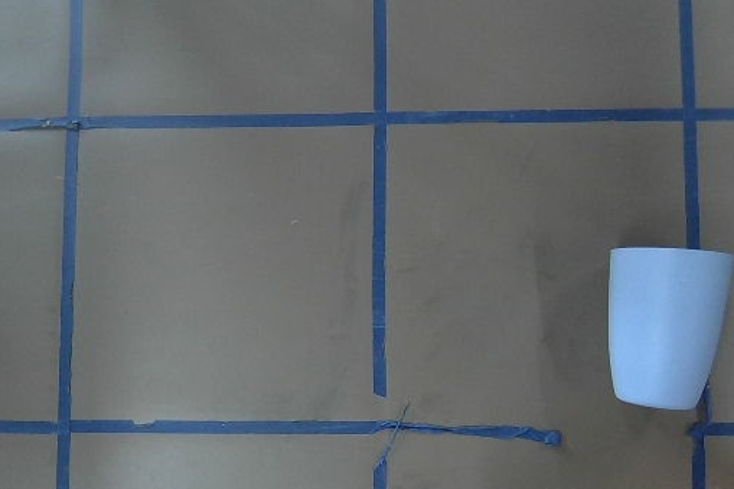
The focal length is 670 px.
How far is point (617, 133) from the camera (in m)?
0.511
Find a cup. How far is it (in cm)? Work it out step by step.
Location: (668, 293)
Edges: (667, 408), (672, 248)
Size in the image = √((672 - 667)² + (408 - 248)²) = 160 px
Real size ≈ 10.6 cm
Depth = focal length × real size / size in the image = 670 × 10.6 / 160 = 44.4 cm
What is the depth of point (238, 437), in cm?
51.0
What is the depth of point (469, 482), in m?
0.502
